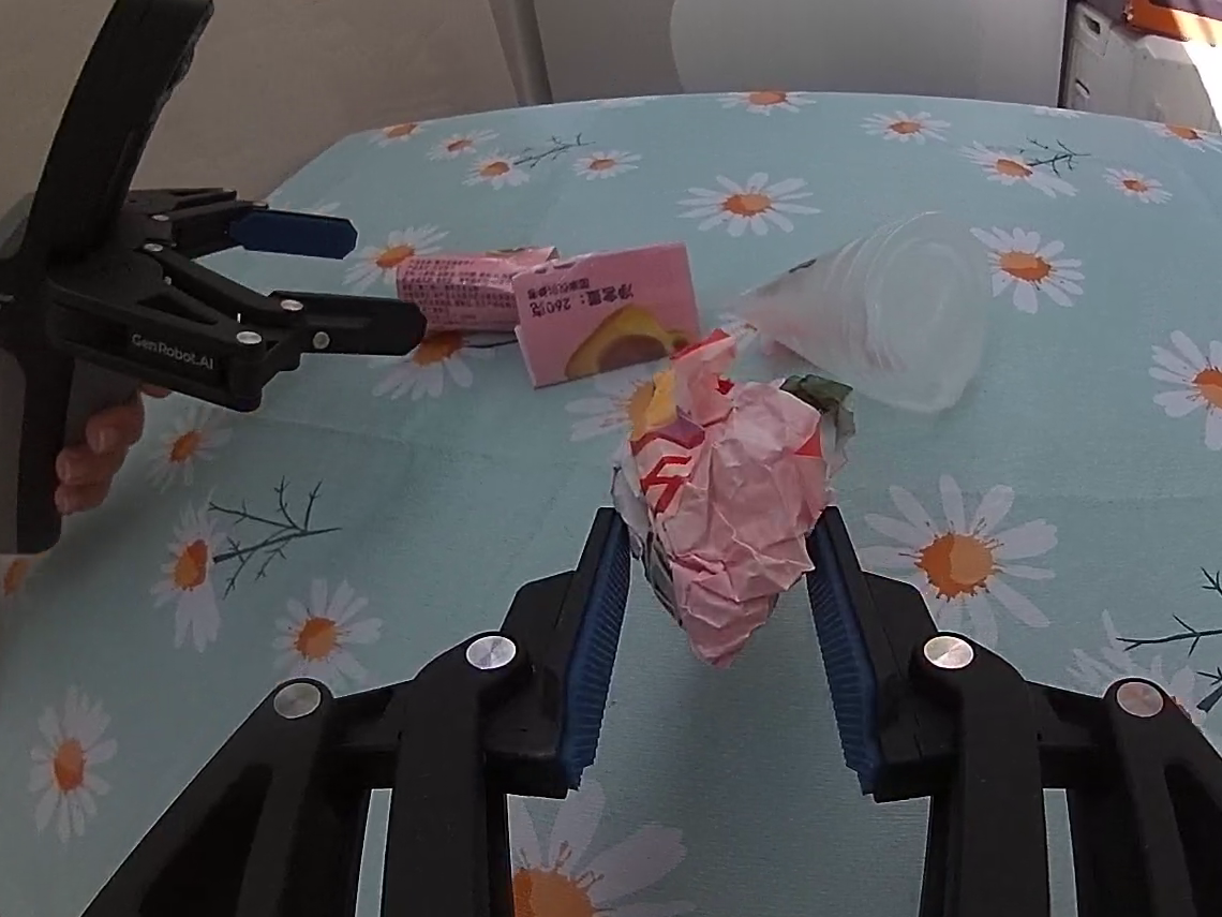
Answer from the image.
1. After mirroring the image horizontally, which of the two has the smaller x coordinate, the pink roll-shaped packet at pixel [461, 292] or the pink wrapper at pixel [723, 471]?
The pink wrapper.
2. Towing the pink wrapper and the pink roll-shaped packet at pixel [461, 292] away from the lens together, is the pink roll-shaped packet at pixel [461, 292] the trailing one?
No.
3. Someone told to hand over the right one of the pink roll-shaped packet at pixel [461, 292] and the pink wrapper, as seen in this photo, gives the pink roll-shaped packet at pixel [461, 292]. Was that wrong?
Yes.
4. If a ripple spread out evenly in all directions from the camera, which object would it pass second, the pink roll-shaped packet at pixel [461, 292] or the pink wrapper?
The pink roll-shaped packet.
